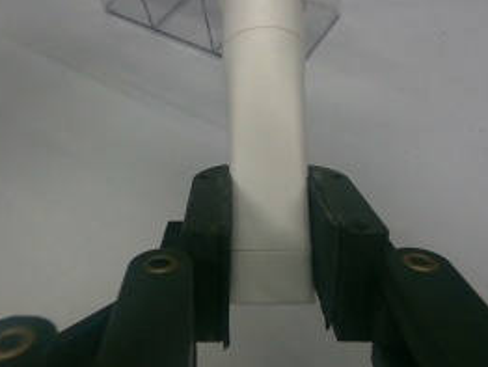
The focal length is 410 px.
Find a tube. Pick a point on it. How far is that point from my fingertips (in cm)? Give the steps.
Where the fingertips would meet: pixel (264, 200), depth ≈ 11.2 cm
Tube: pixel (263, 94), depth ≈ 8.7 cm
Ahead = object depth − fingertip depth = 8.7 − 11.2 = -2.5 cm
Right of the fingertips ≈ -0.2 cm
Down from the fingertips ≈ -2.4 cm
Distance = √(ahead² + right² + down²) = √((-2.5)² + (-0.2)² + (-2.4)²) = 3.5 cm
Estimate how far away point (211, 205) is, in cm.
8.1
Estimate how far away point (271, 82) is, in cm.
8.7
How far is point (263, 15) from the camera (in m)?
0.091
